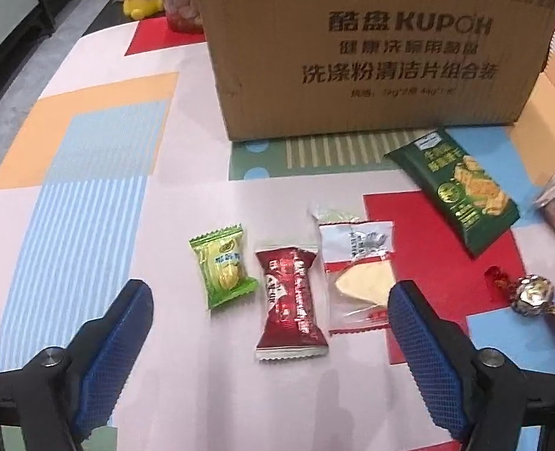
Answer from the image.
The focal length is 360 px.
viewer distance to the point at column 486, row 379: 6.9 centimetres
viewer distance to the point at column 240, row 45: 18.0 centimetres
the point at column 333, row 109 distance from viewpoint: 22.4 centimetres
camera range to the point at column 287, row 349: 17.4 centimetres
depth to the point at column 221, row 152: 25.2 centimetres
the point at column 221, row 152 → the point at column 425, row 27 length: 16.0 centimetres
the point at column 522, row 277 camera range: 17.3 centimetres
